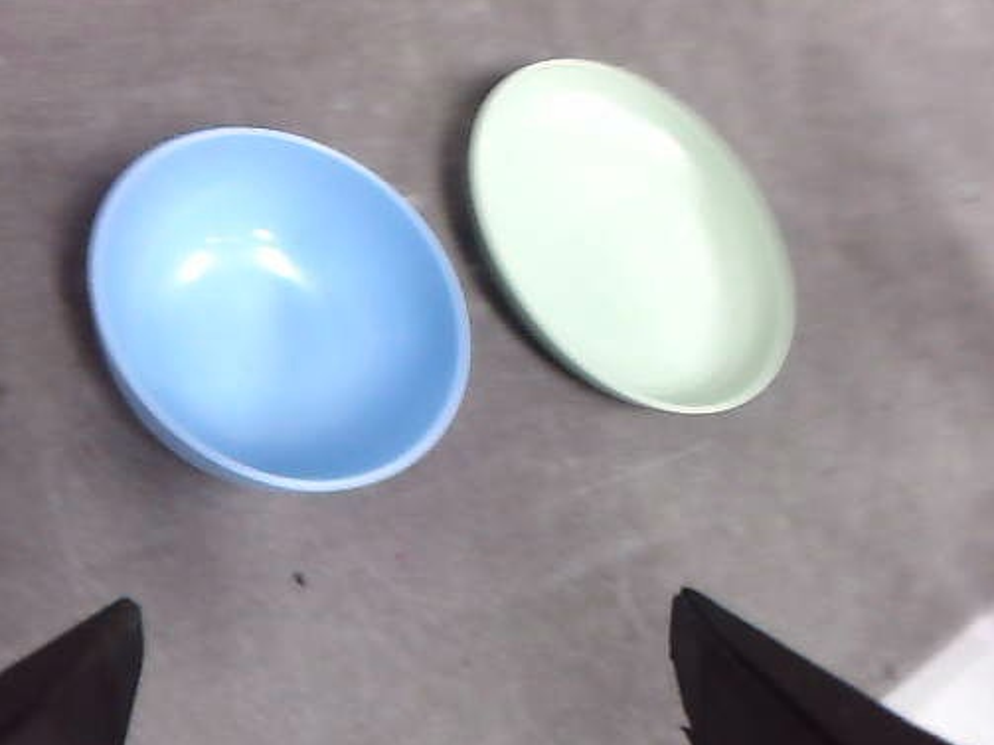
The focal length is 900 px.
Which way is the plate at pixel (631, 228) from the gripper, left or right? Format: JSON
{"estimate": "right"}
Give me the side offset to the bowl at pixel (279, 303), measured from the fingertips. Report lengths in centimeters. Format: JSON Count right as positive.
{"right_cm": -5.4}
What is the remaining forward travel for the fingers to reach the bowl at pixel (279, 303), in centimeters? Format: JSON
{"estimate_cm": 24.9}
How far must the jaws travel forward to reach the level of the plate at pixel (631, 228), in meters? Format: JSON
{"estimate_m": 0.388}
